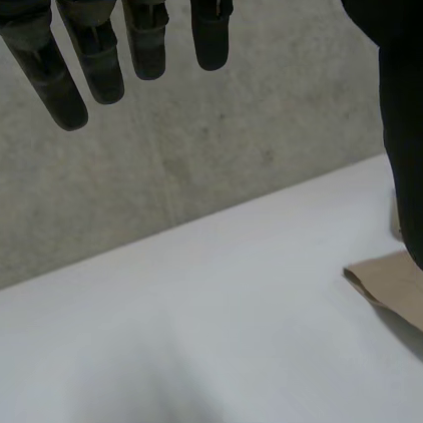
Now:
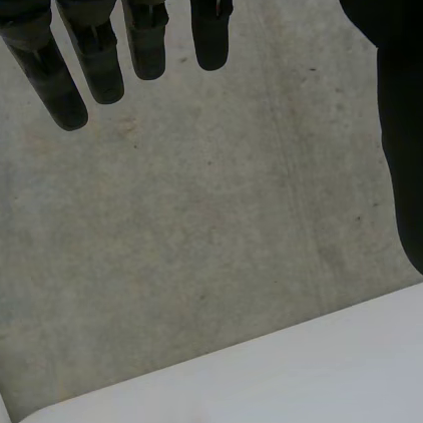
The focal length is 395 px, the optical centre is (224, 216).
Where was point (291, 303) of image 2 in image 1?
[136, 217]
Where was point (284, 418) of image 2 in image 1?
[108, 322]
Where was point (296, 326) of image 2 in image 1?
[142, 240]
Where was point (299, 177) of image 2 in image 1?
[140, 83]
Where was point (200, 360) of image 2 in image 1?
[37, 280]
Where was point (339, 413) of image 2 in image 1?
[162, 311]
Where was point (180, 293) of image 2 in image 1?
[9, 209]
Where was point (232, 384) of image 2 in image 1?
[64, 298]
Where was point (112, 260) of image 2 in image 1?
out of view
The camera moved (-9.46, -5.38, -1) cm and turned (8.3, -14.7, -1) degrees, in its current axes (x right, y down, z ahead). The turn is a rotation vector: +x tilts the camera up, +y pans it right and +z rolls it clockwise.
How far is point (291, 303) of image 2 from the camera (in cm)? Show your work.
Same point in image 1: (136, 217)
Lens distortion: small
Without the rotation = (136, 217) rotated by (-8.3, 14.7, 1) degrees = (238, 274)
Parallax in x = 238 − 291 = -53 px
Pixels from centre = 238 − 224 = 14 px
Depth = (focal length × move right − pixels from centre × move ahead) / parallax = (395 × (-9.46) − 14 × (-1)) / (-53) = (-3736.7 − (-14)) / (-53) = -3722.7 / (-53) = 70.2 cm
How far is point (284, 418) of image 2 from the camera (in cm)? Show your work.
Same point in image 1: (108, 322)
Lens distortion: small
Without the rotation = (108, 322) rotated by (-8.3, 14.7, 1) degrees = (207, 379)
Parallax in x = 207 − 284 = -77 px
Pixels from centre = 207 − 224 = -17 px
Depth = (focal length × move right − pixels from centre × move ahead) / parallax = (395 × (-9.46) − (-17) × (-1)) / (-77) = (-3736.7 − 17) / (-77) = -3753.7 / (-77) = 48.7 cm
